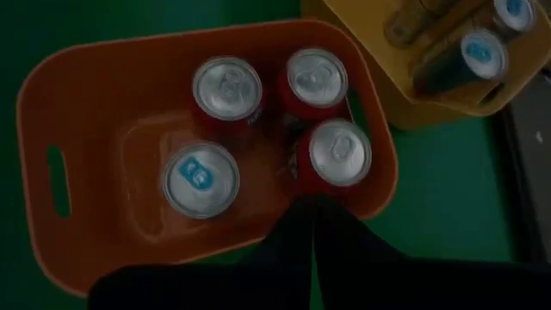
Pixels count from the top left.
### Quick check: how far is the soda can @ (200, 176) from the slim can @ (473, 58) (centimetres)? No need to be exact. Leave out the unit.
27

### With the gripper opened to 3 centimetres, will the red can @ (312, 81) fit between the fingers?
No

### How far is the orange bin @ (106, 102) located from the red can @ (312, 81) (centimetres)? No need to be exact. Leave out the unit.
20

### I need the width of the slim can @ (473, 58). I need it in centimetres. No need to be exact. Leave out the unit.
4

### open gripper how much for the soda can @ (200, 176) (centimetres)? No need to be exact. Leave out the unit.
5

### Do you think the soda can @ (200, 176) or the slim can @ (473, 58) is closer to the camera?
soda can

